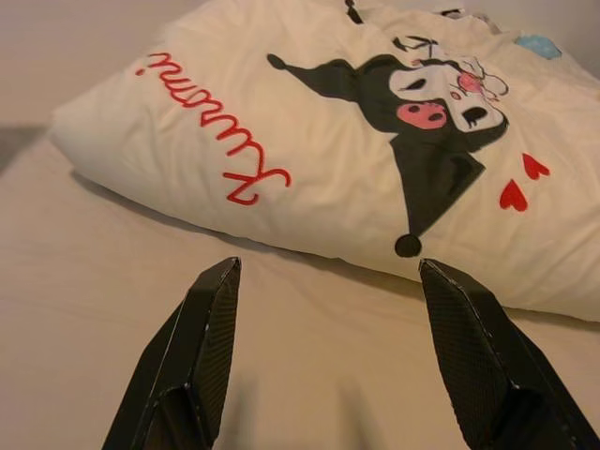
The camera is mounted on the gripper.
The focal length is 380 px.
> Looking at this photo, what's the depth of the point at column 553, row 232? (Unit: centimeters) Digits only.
26.9
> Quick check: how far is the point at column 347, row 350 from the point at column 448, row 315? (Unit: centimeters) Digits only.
15.7
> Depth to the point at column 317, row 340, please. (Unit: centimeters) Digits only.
24.1
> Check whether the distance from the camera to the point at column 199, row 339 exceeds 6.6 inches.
no
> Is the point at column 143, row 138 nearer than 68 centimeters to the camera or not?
yes
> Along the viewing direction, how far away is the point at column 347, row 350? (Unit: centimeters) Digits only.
23.9
